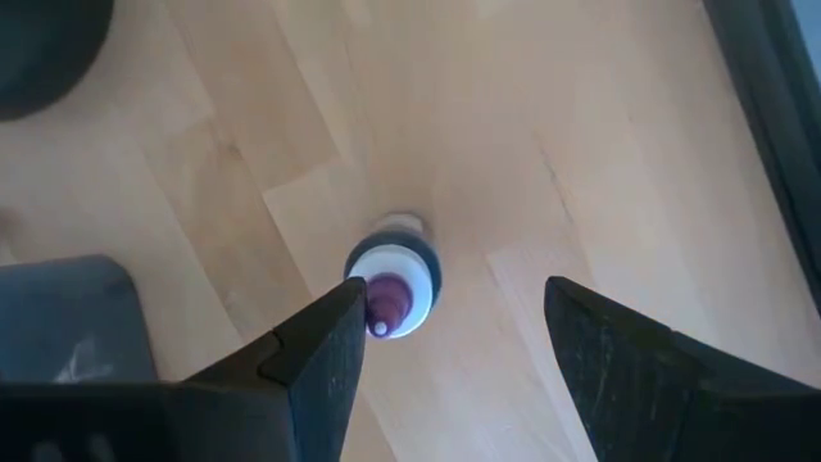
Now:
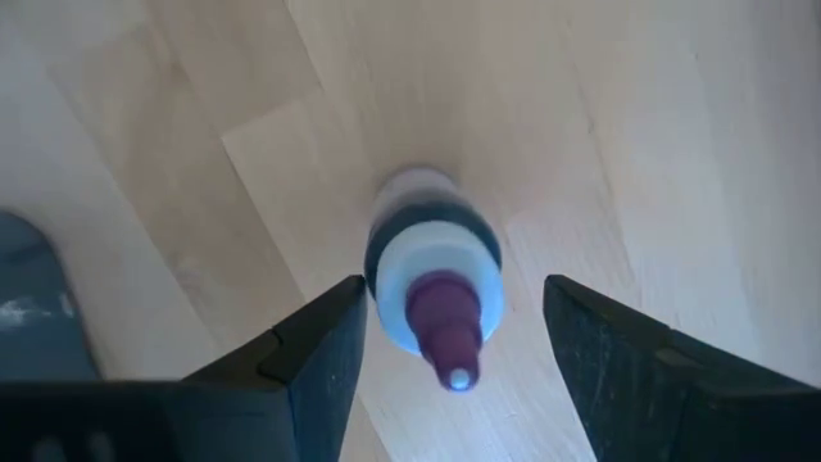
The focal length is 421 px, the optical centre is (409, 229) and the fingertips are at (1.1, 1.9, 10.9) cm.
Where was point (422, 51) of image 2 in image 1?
[413, 123]
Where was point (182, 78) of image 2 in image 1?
[236, 155]
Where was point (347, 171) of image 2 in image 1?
[355, 215]
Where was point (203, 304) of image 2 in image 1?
[245, 329]
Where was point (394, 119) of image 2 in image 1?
[391, 175]
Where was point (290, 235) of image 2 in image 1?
[313, 268]
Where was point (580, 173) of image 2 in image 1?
[545, 212]
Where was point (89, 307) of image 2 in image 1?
[156, 333]
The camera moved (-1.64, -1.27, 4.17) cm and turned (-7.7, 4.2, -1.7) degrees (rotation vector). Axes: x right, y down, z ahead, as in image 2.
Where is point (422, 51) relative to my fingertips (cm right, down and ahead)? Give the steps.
Match in image 1: (413, 123)
Lens distortion: small
Corrected for the turn = (413, 123) rotated by (7.7, -4.2, 1.7) degrees = (386, 60)
Disparity in x = 386 − 422 = -36 px
Pixels from centre = 386 − 409 = -23 px
Depth = (focal length × move right − pixels from centre × move ahead) / disparity = (421 × (-1.64) − (-23) × 4.17) / (-36) = (-690.44 − (-95.91)) / (-36) = -594.53 / (-36) = 16.5 cm
Right of the camera = (x − centre x) × depth / focal length = (422 − 409) × 16.5 / 421 = 0.5 cm
Down from the camera = (y − centre y) × depth / focal length = (51 − 229) × 16.5 / 421 = -7.0 cm
From the fingertips = (right, down, depth) − fingertips = (0.5, -7.0, 16.5) − (1.1, 1.9, 10.9) = (-0.6, -8.9, 5.6) cm
Would the fingertips close on that exact spot? no
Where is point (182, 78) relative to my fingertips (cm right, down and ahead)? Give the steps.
Match in image 1: (236, 155)
Lens distortion: small
Corrected for the turn = (236, 155) rotated by (7.7, -4.2, 1.7) degrees = (195, 85)
Disparity in x = 195 − 182 = 13 px
Pixels from centre = 195 − 409 = -214 px
Depth = (focal length × move right − pixels from centre × move ahead) / disparity = (421 × (-1.64) − (-214) × 4.17) / 13 = (-690.44 − (-892.38)) / 13 = 201.94 / 13 = 15.5 cm
Right of the camera = (x − centre x) × depth / focal length = (182 − 409) × 15.5 / 421 = -8.4 cm
Down from the camera = (y − centre y) × depth / focal length = (78 − 229) × 15.5 / 421 = -5.6 cm
From the fingertips = (right, down, depth) − fingertips = (-8.4, -5.6, 15.5) − (1.1, 1.9, 10.9) = (-9.5, -7.5, 4.6) cm
Would the fingertips close on that exact spot? no
